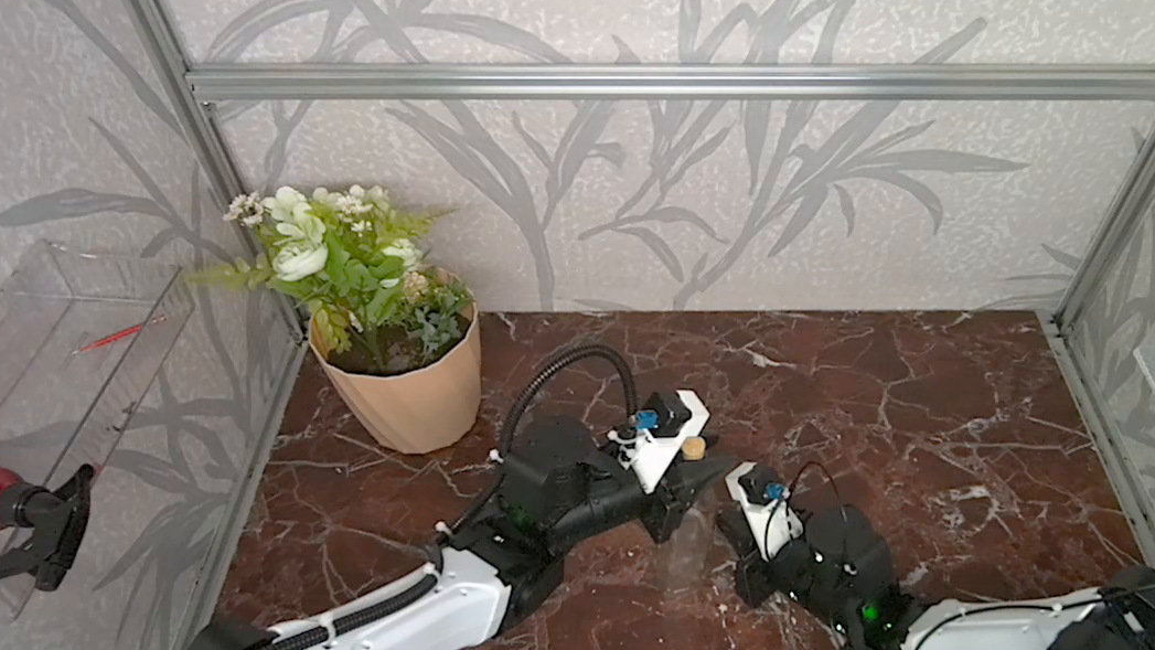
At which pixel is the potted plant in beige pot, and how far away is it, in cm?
(394, 333), 98.5 cm
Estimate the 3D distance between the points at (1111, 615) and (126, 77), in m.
1.058
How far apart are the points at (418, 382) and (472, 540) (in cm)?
33.0
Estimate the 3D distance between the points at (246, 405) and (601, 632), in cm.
61.9
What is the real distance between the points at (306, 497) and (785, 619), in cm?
61.6
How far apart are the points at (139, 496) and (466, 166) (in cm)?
55.5
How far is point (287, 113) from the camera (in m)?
1.012
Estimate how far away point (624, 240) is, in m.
1.166
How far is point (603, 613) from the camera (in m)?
0.934
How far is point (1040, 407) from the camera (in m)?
1.129
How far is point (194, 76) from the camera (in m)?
0.948
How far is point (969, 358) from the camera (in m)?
1.191
